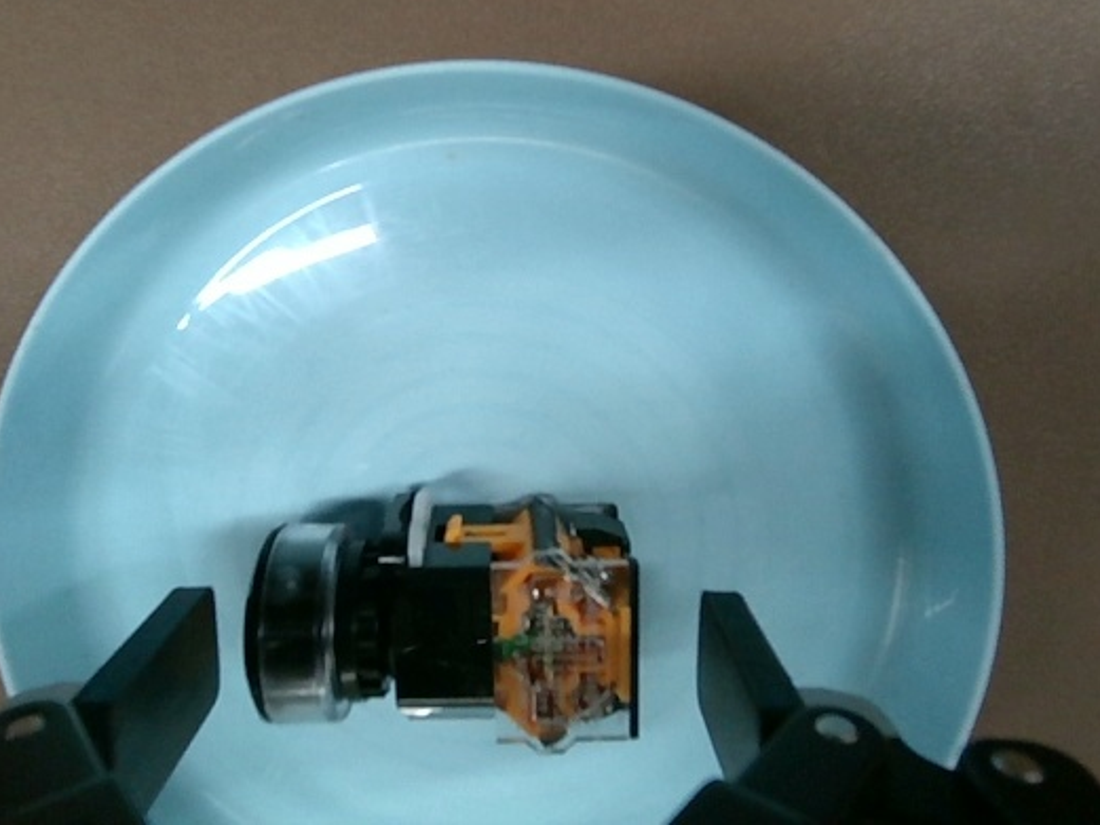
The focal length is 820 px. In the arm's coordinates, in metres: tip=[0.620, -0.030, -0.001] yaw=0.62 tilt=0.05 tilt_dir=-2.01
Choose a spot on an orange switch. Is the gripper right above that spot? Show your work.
Orange switch: at (450, 625)
Spot straight below the gripper: (457, 636)
Error right in the picture: about 0.002 m
Error up in the picture: about 0.016 m
Picture right, in the arm's axes = (cos(yaw), sin(yaw)) = (cos(0.62), sin(0.62)) = (0.814, 0.581)
Picture up, in the arm's axes = (-sin(yaw), cos(yaw)) = (-0.581, 0.814)
Move = error right * picture right + error up * picture up = 0.002 * (0.814, 0.581) + 0.016 * (-0.581, 0.814) = (-0.008, 0.014) m
Target = tip + move = (0.620, -0.030) + (-0.008, 0.014) = (0.612, -0.016) m
Distance to move = sqrt((-0.008)^2 + 0.014^2) = 0.016 m
Lined up (within 0.02 m)? 0.016 < 0.02, so yes
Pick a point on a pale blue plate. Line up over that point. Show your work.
Pale blue plate: at (461, 214)
Spot straight below the gripper: (457, 636)
Error right in the picture: about 0.004 m
Error up in the picture: about 0.085 m
Picture right, in the arm's axes = (cos(yaw), sin(yaw)) = (cos(0.62), sin(0.62)) = (0.814, 0.581)
Picture up, in the arm's axes = (-sin(yaw), cos(yaw)) = (-0.581, 0.814)
Move = error right * picture right + error up * picture up = 0.004 * (0.814, 0.581) + 0.085 * (-0.581, 0.814) = (-0.046, 0.072) m
Target = tip + move = (0.620, -0.030) + (-0.046, 0.072) = (0.574, 0.042) m
Distance to move = sqrt((-0.046)^2 + 0.072^2) = 0.085 m
Lined up before the move (within 0.02 m)? 0.085 >= 0.02, so no
